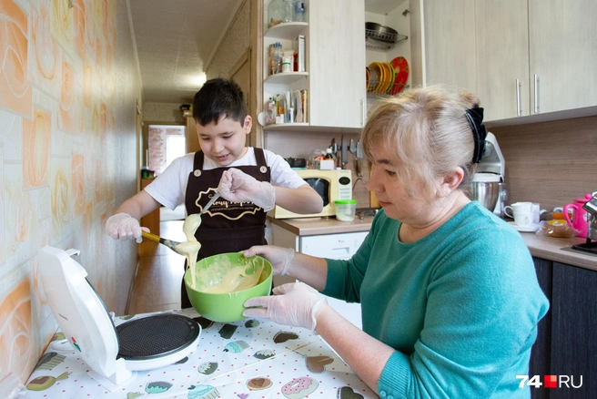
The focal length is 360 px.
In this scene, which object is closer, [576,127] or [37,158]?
[37,158]

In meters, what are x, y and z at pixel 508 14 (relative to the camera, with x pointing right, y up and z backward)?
(1.15, 1.02, -1.98)

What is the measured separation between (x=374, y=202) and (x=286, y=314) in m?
2.13

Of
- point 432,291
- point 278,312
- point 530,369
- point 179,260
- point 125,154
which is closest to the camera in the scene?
point 432,291

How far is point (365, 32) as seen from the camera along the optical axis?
2617mm

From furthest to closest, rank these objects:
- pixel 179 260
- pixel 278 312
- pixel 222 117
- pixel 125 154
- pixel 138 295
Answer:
pixel 179 260
pixel 138 295
pixel 125 154
pixel 222 117
pixel 278 312

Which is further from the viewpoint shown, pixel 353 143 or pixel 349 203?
pixel 353 143

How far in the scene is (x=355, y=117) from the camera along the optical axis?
2.48 m

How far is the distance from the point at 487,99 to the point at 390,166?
169 cm

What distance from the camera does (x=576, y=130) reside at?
1.96 m

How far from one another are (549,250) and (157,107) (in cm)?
815

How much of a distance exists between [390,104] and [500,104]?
1.62 meters

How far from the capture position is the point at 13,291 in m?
0.65

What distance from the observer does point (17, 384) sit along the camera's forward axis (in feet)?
2.11

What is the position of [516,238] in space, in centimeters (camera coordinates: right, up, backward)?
(42, -8, -70)

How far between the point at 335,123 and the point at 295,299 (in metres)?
1.75

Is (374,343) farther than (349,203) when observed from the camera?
No

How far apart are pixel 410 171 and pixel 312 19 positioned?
1934 mm

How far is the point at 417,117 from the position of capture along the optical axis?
735mm

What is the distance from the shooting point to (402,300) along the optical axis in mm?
790

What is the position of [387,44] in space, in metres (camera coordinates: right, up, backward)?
(0.69, 1.21, -2.82)

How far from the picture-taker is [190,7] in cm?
327

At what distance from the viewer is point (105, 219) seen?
5.21ft
